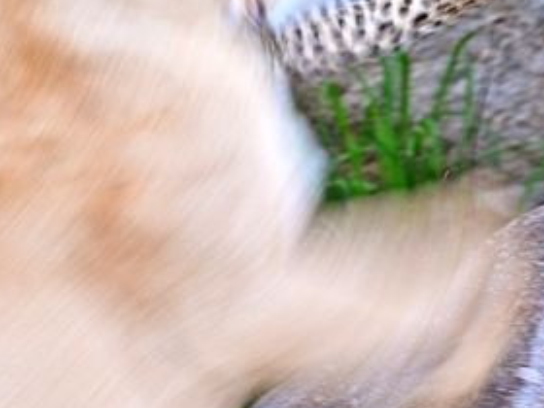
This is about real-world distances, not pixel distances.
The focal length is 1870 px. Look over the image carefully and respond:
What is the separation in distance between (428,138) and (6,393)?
2919mm

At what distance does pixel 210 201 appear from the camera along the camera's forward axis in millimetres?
3692

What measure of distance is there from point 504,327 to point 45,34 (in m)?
1.21

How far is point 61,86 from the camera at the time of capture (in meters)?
3.82

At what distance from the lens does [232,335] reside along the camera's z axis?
3.75 meters

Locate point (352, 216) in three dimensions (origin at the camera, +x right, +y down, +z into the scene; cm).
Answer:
(19, 3, 436)

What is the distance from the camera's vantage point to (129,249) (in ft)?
12.2

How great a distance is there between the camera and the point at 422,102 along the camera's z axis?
6.41m

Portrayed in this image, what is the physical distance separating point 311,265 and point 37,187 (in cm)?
58

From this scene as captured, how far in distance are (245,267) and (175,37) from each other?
0.50 metres

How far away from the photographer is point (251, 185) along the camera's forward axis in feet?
12.2

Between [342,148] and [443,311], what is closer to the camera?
[443,311]

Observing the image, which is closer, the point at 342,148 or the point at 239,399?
the point at 239,399

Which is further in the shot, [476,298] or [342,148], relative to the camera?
[342,148]

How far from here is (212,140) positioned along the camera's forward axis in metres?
3.72

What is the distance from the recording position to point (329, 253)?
3.92m

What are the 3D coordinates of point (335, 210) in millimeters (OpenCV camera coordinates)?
(163, 18, 4830)

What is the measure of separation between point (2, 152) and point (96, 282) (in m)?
0.33

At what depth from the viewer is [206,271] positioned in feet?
12.2

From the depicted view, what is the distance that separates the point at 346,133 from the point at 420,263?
2214 millimetres

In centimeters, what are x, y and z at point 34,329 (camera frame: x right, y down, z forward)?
(-46, 24, 365)
